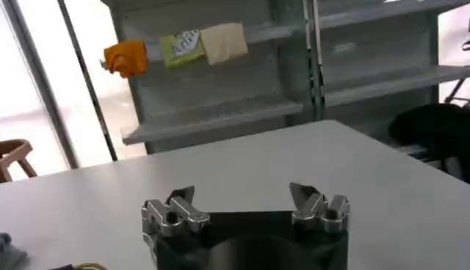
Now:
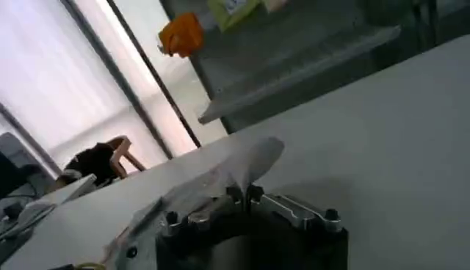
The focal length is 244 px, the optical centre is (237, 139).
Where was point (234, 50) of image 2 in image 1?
[173, 85]
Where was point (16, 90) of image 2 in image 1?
out of view
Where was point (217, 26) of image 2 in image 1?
[163, 60]
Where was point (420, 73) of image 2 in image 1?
[298, 136]
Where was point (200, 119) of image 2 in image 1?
[124, 139]
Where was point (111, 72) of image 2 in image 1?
[32, 68]
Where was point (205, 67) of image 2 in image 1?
[142, 92]
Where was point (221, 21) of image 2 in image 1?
[167, 58]
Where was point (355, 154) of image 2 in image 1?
[244, 177]
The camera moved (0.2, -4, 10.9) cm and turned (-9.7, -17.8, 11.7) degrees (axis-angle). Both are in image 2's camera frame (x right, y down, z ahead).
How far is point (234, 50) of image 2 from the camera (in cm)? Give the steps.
In image 1: (173, 85)
Lens distortion: small
With the camera's turn undone = (173, 85) rotated by (9.7, 17.8, -11.7) degrees = (235, 49)
Parallax in x = 235 - 234 = 1 px, too small to triangulate
Estimated depth ~ 137.2 cm
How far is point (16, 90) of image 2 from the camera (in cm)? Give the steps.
In image 1: out of view, so can't triangulate
Estimated depth ~ 205.6 cm
